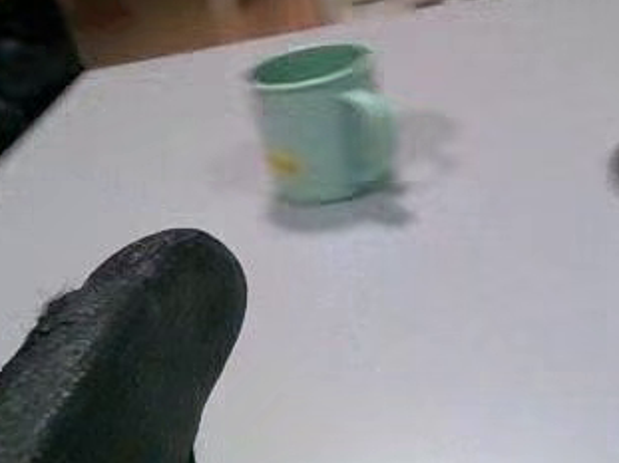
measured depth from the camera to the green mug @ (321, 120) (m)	0.432
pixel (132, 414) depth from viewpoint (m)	0.075
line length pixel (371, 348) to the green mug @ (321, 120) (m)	0.139
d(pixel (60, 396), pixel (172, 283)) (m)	0.022
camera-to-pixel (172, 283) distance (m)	0.088
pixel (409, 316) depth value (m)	0.360
